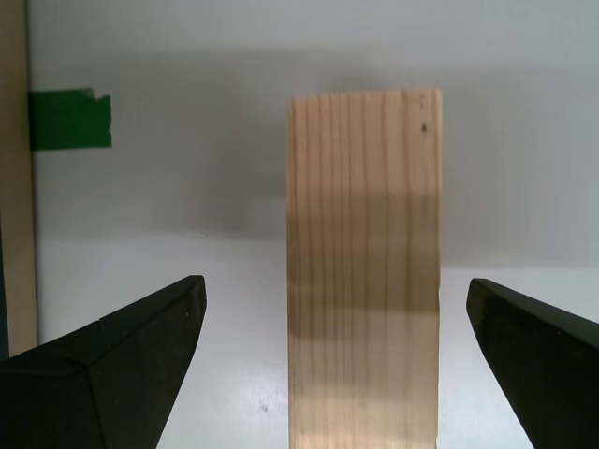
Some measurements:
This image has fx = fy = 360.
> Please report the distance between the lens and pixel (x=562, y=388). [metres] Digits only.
0.07
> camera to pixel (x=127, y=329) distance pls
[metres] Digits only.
0.07
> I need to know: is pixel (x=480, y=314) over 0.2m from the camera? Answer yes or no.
no
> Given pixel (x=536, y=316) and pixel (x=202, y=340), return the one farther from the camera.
pixel (x=202, y=340)
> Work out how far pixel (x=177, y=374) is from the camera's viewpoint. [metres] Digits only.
0.09
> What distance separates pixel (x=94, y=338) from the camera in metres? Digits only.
0.07
